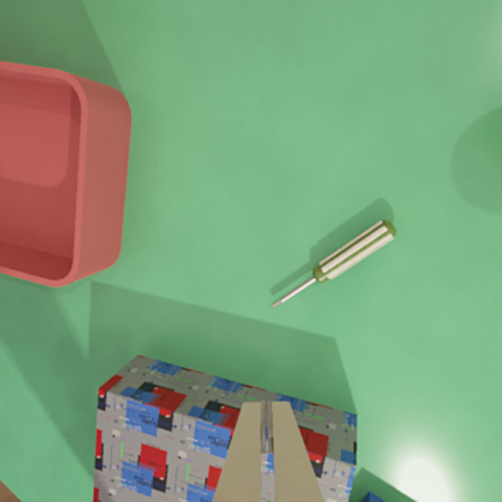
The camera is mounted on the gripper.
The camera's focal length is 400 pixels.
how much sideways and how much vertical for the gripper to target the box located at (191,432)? Centering the claw on the box located at (191,432) means moving it 0.058 meters to the left and 0.113 meters down.
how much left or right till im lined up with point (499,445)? The lateral move that lines the hand up with point (499,445) is 0.193 meters to the right.
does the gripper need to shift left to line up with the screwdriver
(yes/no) no
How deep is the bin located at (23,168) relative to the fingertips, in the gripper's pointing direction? In the gripper's forward direction, the gap from the tips to the bin measures 0.246 meters.
